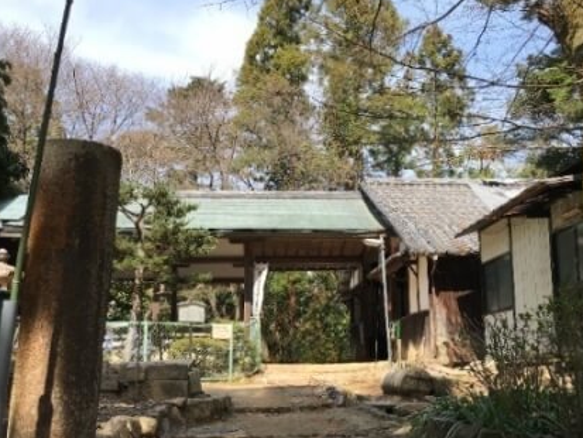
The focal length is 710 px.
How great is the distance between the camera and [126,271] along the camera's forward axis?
563 inches

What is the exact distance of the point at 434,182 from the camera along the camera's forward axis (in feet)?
61.0

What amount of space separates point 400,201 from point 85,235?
45.7ft

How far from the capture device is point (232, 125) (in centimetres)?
2610

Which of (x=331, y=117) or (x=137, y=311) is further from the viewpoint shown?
(x=137, y=311)

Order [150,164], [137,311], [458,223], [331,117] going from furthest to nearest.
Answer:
1. [150,164]
2. [458,223]
3. [137,311]
4. [331,117]

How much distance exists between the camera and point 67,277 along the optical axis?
12.8ft

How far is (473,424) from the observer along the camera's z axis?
19.3 ft

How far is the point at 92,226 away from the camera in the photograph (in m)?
4.02

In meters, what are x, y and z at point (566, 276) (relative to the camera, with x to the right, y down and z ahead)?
(4.42, 0.91, 11.11)

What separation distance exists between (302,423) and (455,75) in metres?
4.70

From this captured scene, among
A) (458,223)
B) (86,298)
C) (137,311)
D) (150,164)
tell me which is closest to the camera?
(86,298)

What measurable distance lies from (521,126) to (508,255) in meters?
8.34

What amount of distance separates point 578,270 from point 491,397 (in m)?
5.24

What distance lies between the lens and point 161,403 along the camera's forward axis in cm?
848

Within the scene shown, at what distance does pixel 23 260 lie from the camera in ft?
11.8

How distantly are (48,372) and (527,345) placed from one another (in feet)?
13.4

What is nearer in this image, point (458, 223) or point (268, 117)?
point (458, 223)

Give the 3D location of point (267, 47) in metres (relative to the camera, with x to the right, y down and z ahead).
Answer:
(-0.96, -6.97, 29.26)

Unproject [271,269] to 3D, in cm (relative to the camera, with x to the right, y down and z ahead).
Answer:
(-51, 131, 1843)

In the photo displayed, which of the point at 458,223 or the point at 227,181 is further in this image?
the point at 227,181

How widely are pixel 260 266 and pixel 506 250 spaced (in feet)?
18.0

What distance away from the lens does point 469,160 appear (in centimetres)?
607
